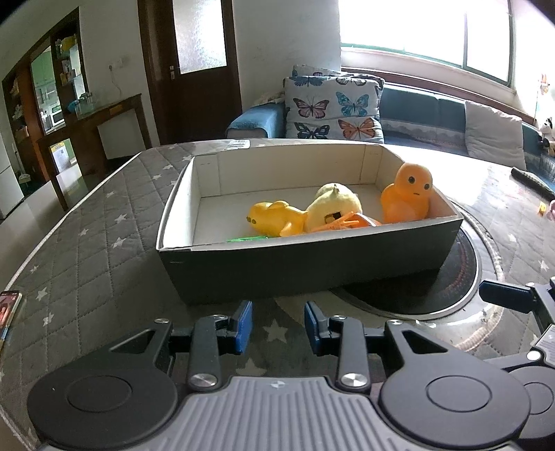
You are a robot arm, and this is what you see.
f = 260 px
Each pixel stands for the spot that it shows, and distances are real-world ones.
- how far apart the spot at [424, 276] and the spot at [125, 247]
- 0.37 meters
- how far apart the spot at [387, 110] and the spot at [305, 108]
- 0.63 meters
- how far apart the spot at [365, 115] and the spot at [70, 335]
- 1.68 meters
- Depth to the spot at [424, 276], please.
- 0.25 meters
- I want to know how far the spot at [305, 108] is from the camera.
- 1.45 meters
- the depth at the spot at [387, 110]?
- 1.54 meters
